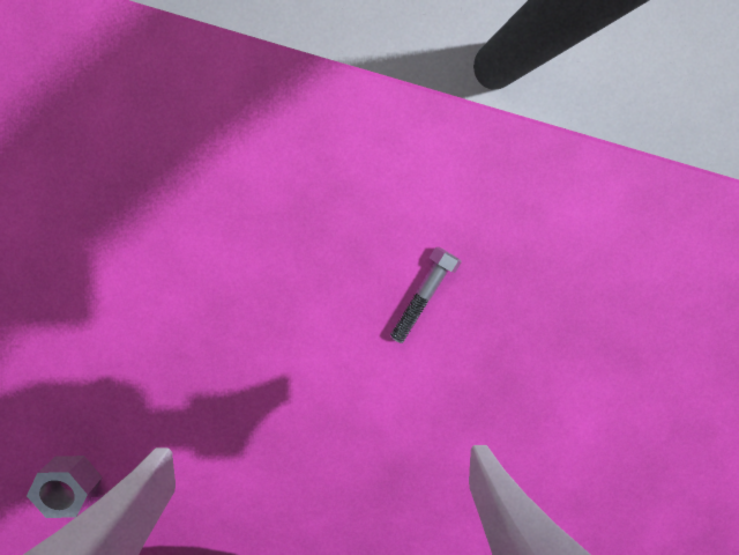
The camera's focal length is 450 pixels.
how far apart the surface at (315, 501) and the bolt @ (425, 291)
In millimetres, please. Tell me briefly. About 131 mm, straight-line.
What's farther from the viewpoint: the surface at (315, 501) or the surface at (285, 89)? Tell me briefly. That's the surface at (315, 501).
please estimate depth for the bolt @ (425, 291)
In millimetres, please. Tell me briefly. About 208 mm from the camera.
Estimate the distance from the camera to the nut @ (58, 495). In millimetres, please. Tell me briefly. The camera is 231 mm from the nut @ (58, 495).
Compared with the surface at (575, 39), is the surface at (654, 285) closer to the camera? Yep
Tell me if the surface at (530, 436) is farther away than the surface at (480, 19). Nope
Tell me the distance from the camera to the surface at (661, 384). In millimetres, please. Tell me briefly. 233 mm or so.
